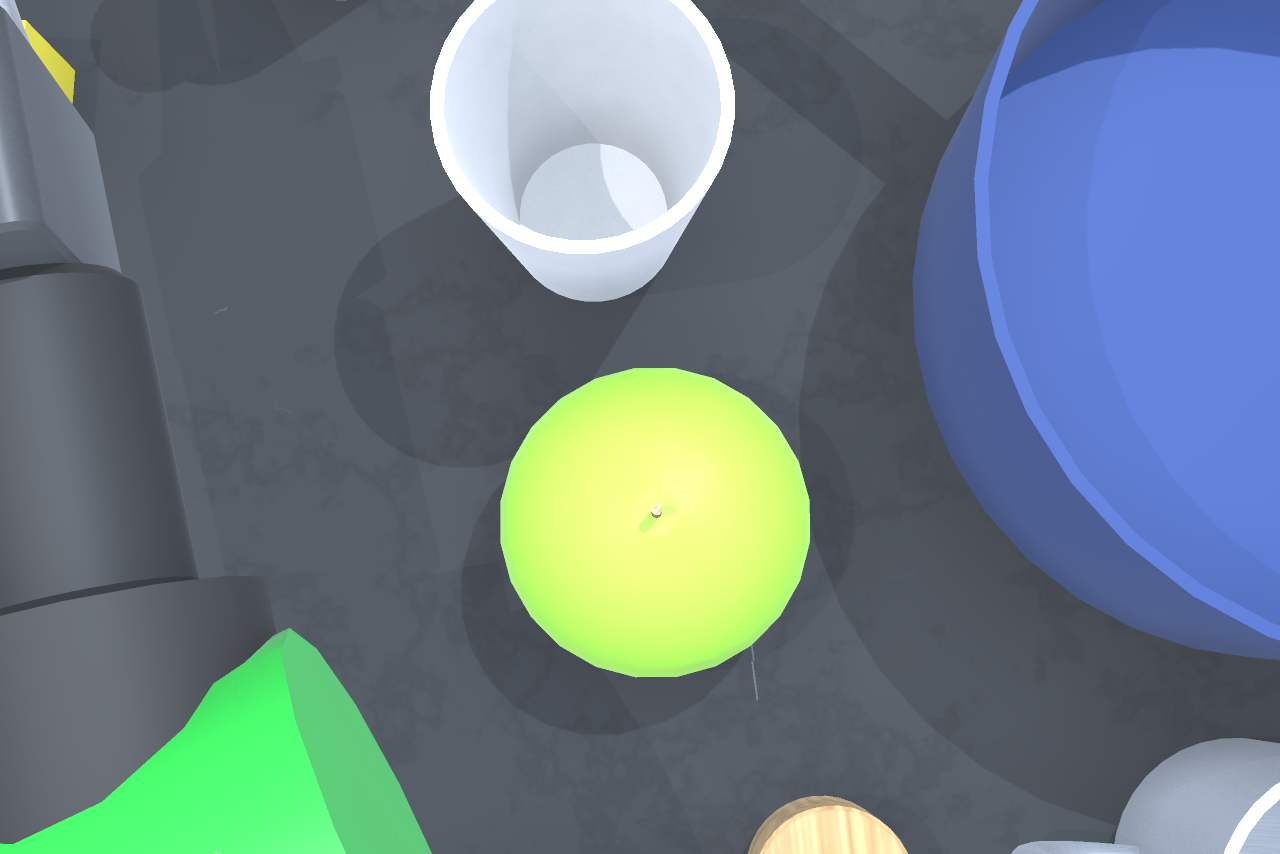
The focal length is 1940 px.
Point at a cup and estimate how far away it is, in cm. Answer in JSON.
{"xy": [583, 132], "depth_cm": 52.2}
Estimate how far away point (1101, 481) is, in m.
0.521
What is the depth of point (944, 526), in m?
0.524
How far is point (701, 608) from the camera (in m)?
0.456
